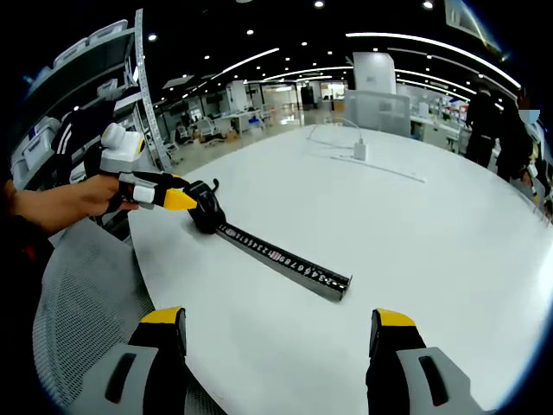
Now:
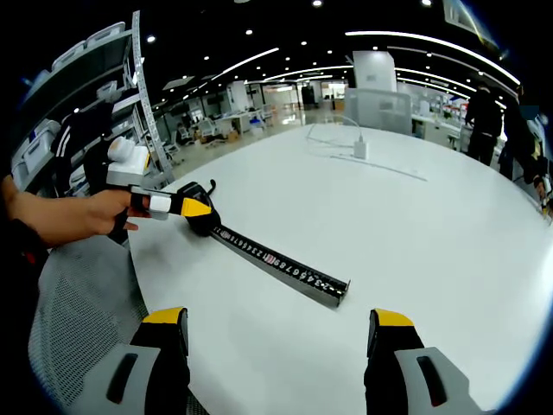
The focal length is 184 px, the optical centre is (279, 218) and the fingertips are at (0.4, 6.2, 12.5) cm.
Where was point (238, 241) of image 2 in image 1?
[243, 239]
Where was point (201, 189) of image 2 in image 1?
[207, 188]
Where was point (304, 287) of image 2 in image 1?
[308, 282]
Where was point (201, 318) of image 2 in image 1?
[203, 316]
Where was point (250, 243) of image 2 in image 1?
[255, 240]
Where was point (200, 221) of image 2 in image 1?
[204, 219]
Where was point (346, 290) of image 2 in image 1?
[349, 284]
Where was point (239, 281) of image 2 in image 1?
[245, 277]
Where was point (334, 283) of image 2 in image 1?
[337, 278]
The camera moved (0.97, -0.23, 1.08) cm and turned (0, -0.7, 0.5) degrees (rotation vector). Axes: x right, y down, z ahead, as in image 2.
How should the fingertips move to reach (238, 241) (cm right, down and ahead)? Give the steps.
Match in image 1: (243, 239)
Lens distortion: small
Without the rotation = (243, 239) rotated by (0, 0.7, -0.5) degrees = (246, 239)
Parallax in x = 246 - 238 = 8 px, too small to triangulate
Estimated depth ≈ 27.0 cm
Right of the camera ≈ -6.2 cm
Down from the camera ≈ 3.4 cm
From the fingertips = (right, down, depth) - fingertips = (-6.2, 3.4, 27.0) - (0.4, 6.2, 12.5) = (-6.6, -2.8, 14.5) cm
Between the fingers? no
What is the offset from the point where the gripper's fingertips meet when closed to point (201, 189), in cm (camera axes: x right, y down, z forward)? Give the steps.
Match in image 1: (207, 188)
Lens distortion: small
Without the rotation = (207, 188) rotated by (0, 0.7, -0.5) degrees = (209, 189)
Parallax in x = 209 - 201 = 8 px, too small to triangulate
Estimated depth ≈ 28.8 cm
Right of the camera ≈ -13.1 cm
Down from the camera ≈ -4.9 cm
From the fingertips = (right, down, depth) - fingertips = (-13.1, -4.9, 28.8) - (0.4, 6.2, 12.5) = (-13.5, -11.1, 16.3) cm
Between the fingers? no
